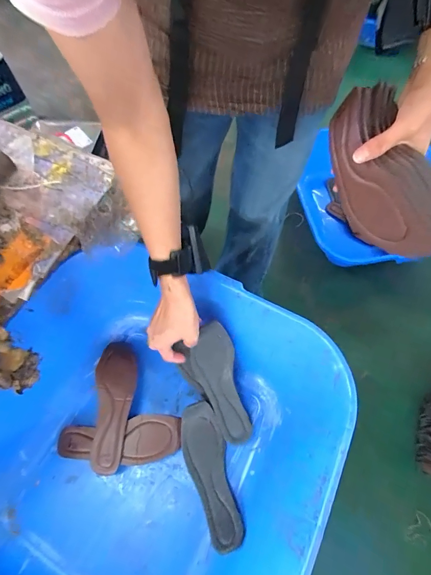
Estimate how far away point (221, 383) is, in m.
0.549
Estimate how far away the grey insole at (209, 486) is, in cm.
53.8
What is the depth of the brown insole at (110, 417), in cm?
58.7
